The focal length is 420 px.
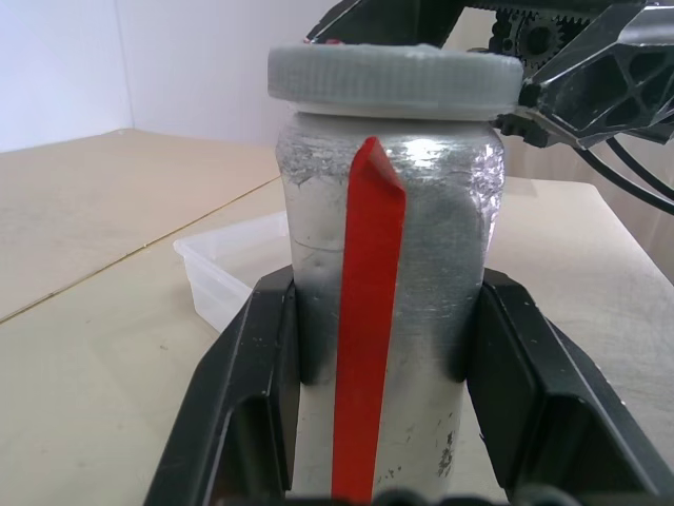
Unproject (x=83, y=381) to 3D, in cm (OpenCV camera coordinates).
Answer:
(-11.6, 5.8, 18.8)

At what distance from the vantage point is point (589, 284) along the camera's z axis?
309 millimetres

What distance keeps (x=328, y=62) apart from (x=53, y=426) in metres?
0.179

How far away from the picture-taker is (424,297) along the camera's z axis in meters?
0.072

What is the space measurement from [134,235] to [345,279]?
1.057 ft

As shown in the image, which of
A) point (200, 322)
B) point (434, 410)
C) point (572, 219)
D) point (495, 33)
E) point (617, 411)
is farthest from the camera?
point (572, 219)

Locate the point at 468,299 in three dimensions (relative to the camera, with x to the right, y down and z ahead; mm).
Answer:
(25, 8, 76)

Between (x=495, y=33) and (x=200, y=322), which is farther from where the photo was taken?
(x=200, y=322)

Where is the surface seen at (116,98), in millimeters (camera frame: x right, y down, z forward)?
(-387, -279, 722)

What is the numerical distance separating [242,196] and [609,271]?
0.359 meters

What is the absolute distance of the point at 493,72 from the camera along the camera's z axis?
63mm

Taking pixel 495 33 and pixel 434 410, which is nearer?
pixel 434 410

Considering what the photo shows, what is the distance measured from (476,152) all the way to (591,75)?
0.028m

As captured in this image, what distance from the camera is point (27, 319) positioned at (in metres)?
0.228

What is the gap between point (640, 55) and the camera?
0.241 feet

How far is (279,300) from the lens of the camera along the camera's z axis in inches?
2.99

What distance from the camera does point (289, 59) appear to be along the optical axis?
6.6cm

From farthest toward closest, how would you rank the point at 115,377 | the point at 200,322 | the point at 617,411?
1. the point at 200,322
2. the point at 115,377
3. the point at 617,411

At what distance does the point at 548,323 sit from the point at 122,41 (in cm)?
85.2

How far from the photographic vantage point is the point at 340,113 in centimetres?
6.6

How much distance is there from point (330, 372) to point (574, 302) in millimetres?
263

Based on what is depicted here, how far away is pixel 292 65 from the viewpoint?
0.066 meters

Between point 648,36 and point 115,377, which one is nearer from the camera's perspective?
point 648,36
